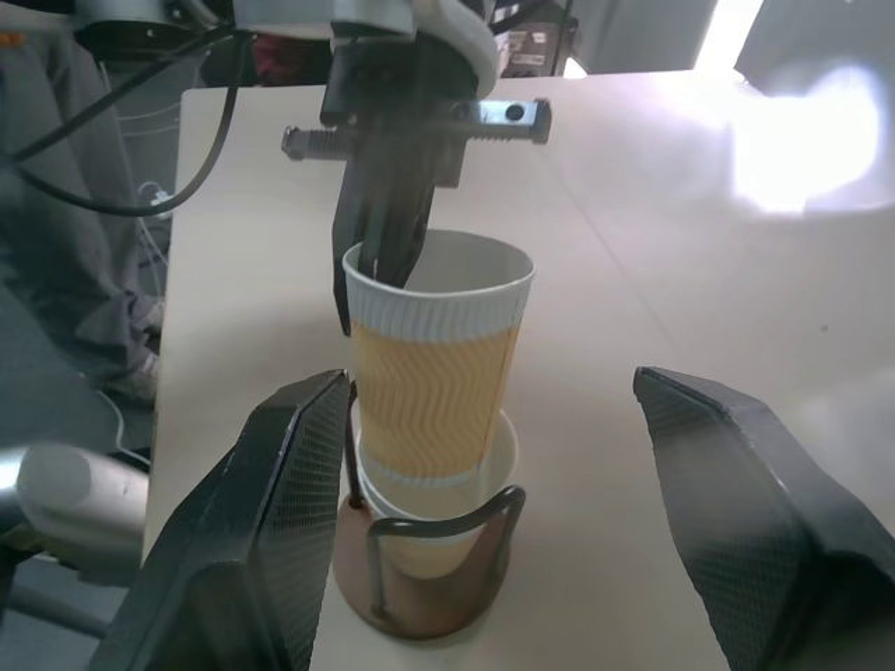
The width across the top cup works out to 2.3 inches.
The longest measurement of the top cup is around 4.0 inches.
